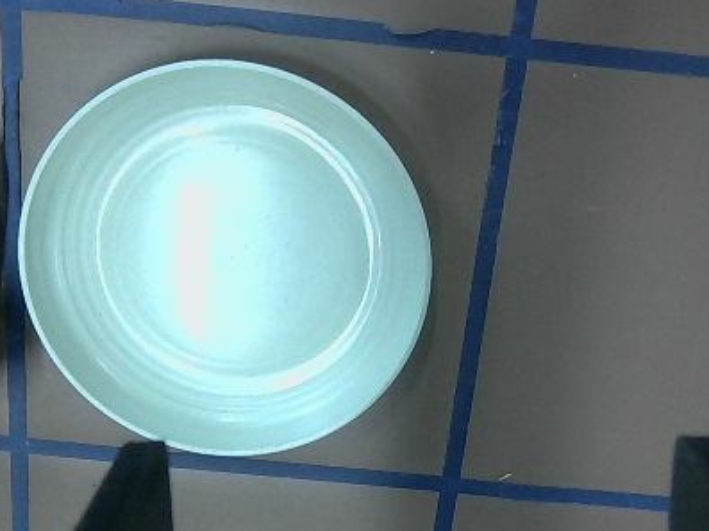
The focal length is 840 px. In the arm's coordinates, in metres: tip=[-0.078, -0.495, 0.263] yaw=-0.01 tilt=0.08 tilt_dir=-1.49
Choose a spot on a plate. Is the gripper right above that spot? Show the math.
Plate: at (227, 254)
Where the gripper would land: (390, 189)
Error right in the image ≈ -0.082 m
Error up in the image ≈ -0.035 m
Image right, in the arm's axes = (cos(yaw), sin(yaw)) = (cos(-0.01), sin(-0.01)) = (1.000, -0.010)
Image up, in the arm's axes = (-sin(yaw), cos(yaw)) = (0.010, 1.000)
Move = error right × image right + error up × image up = -0.082 × (1.000, -0.010) + (-0.035) × (0.010, 1.000) = (-0.082, -0.034) m
Goal = tip + move = (-0.078, -0.495) + (-0.082, -0.034) = (-0.160, -0.529) m
Length of the move = √((-0.082)² + (-0.034)²) = 0.089 m
Lined up (within 0.02 m)? 0.089 ≥ 0.02, so no
